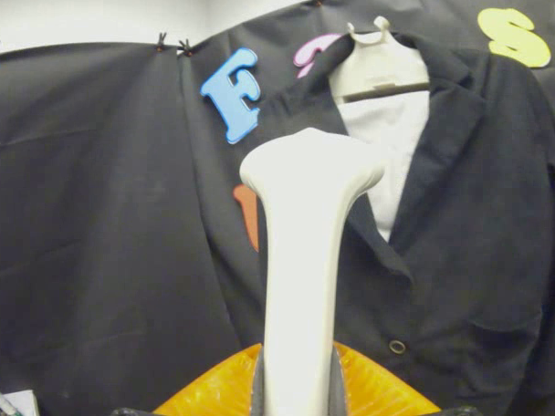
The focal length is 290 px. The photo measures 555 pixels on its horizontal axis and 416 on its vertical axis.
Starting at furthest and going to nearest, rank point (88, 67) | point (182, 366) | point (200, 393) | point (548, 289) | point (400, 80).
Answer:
1. point (182, 366)
2. point (88, 67)
3. point (400, 80)
4. point (548, 289)
5. point (200, 393)

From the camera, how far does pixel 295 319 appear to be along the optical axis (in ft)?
0.378

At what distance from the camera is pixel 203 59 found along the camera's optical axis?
1015 mm

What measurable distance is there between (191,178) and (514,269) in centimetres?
100.9

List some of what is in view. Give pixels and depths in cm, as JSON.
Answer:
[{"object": "steamer", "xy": [300, 288], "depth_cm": 12.3}]

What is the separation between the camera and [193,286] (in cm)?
100.4

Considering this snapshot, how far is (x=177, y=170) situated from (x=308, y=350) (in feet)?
3.264

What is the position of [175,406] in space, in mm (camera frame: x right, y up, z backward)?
(-38, -77, -74)

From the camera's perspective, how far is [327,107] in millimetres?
369

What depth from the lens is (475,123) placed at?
259mm

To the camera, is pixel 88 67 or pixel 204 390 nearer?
pixel 204 390

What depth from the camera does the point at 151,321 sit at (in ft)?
2.845

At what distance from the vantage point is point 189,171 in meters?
1.039

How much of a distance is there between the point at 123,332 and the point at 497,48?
58.86 inches

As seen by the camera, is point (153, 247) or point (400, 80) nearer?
point (400, 80)

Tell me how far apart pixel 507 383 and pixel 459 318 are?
0.486ft

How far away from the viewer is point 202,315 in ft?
3.318

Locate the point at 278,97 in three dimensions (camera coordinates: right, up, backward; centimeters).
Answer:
(-0.1, 20.5, -44.3)
